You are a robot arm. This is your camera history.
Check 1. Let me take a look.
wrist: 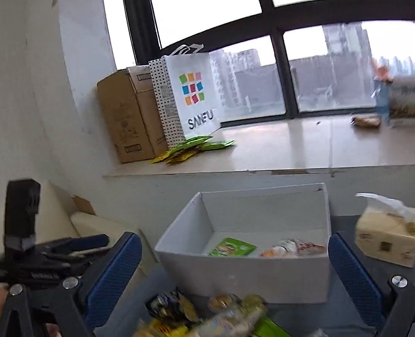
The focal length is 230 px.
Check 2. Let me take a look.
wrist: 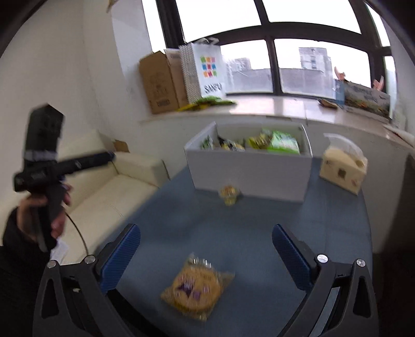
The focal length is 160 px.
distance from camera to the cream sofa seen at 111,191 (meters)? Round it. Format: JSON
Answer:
{"result_m": 1.02}
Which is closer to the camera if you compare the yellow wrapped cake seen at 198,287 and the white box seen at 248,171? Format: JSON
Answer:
{"result": "yellow wrapped cake"}
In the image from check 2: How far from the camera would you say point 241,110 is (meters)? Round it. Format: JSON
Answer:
{"result_m": 0.57}
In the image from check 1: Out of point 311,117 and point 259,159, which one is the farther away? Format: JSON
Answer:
{"result": "point 311,117"}
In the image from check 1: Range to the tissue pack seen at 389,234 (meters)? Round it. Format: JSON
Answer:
{"result_m": 0.28}
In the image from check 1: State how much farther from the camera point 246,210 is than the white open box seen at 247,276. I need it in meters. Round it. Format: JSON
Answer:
{"result_m": 0.19}
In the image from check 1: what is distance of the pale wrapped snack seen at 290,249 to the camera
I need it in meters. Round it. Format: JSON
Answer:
{"result_m": 0.32}
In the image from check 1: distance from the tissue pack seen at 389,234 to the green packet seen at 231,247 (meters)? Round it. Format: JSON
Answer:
{"result_m": 0.33}
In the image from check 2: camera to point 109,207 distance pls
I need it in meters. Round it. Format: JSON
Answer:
{"result_m": 0.86}
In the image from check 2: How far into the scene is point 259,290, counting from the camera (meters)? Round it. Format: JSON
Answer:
{"result_m": 0.19}
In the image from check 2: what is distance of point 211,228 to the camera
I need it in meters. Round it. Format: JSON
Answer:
{"result_m": 0.32}
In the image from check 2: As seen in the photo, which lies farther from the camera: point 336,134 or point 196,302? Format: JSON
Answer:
{"result": "point 336,134"}
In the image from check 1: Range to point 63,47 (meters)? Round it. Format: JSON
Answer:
{"result_m": 0.74}
